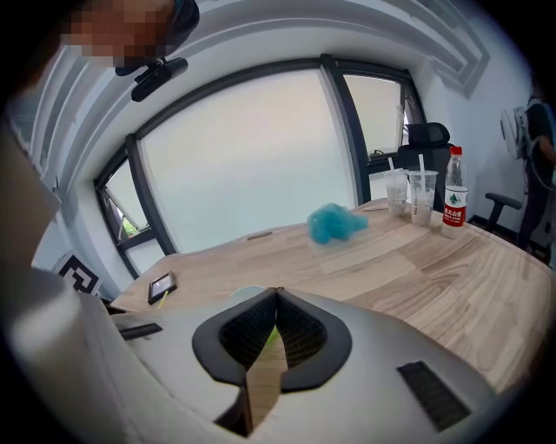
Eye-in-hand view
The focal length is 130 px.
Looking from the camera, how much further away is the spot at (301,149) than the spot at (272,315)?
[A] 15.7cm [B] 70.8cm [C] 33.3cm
[B] 70.8cm
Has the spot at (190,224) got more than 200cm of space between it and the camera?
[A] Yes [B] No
[B] No
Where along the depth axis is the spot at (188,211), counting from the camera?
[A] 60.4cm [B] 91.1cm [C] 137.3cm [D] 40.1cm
[B] 91.1cm
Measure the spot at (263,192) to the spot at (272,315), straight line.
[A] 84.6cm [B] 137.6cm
[A] 84.6cm
